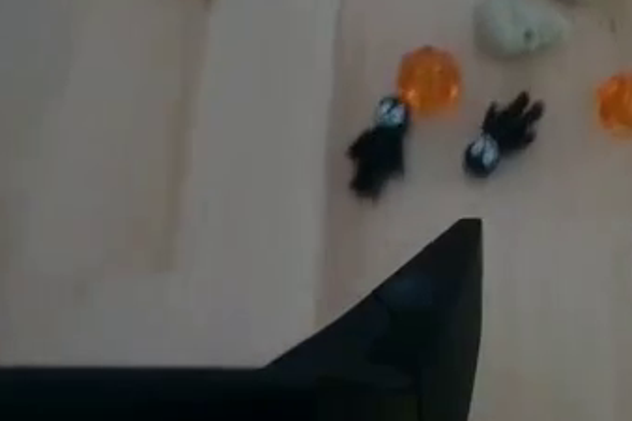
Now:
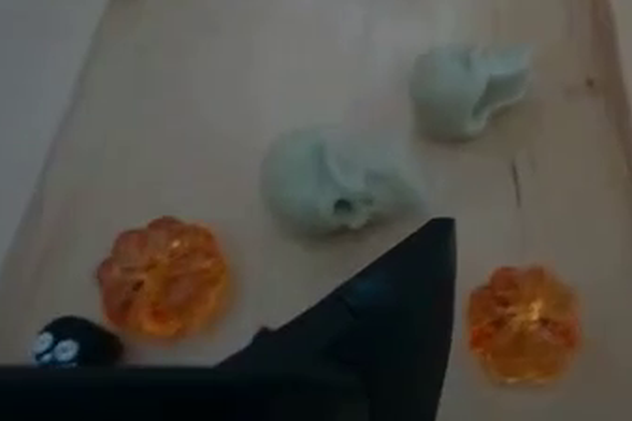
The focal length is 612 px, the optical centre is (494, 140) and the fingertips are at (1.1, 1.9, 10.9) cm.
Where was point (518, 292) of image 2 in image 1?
[625, 86]
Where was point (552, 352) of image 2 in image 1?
out of view
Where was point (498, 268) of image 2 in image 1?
[613, 73]
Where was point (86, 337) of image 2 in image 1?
[403, 106]
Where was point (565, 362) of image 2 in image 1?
out of view
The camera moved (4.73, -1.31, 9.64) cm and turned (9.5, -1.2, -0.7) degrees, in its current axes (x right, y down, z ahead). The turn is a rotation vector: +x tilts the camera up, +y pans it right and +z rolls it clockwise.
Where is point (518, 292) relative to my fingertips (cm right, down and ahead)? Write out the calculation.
Match in image 1: (625, 86)
Lens distortion: small
Corrected for the turn = (625, 86) rotated by (-9.5, 1.2, 0.7) degrees = (638, 189)
Shift in x = 638 - 518 = 120 px
Pixels from centre = 638 - 494 = 144 px
Depth = (focal length · move right - pixels from centre · move ahead) / shift = (612 · 4.73 - 144 · 9.64) / 120 = (2894.76 - 1388.16) / 120 = 1506.6 / 120 = 12.6 cm
Right of the camera = (x - centre x) · depth / focal length = (518 - 494) · 12.6 / 612 = 0.5 cm
Down from the camera = (y - centre y) · depth / focal length = (292 - 140) · 12.6 / 612 = 3.1 cm
From the fingertips = (right, down, depth) - fingertips = (0.5, 3.1, 12.6) - (1.1, 1.9, 10.9) = (-0.6, 1.2, 1.7) cm
Between the fingers? maybe
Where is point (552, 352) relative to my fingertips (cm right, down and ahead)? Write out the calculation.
Match in image 1: out of view, so can't triangulate
Depth by eye ≈ 11.7 cm
Right of the camera = (x - centre x) · depth / focal length = (552 - 494) · 11.7 / 612 = 1.1 cm
Down from the camera = (y - centre y) · depth / focal length = (352 - 140) · 11.7 / 612 = 4.1 cm
From the fingertips = (right, down, depth) - fingertips = (1.1, 4.1, 11.7) - (1.1, 1.9, 10.9) = (0.0, 2.2, 0.8) cm
Between the fingers? no
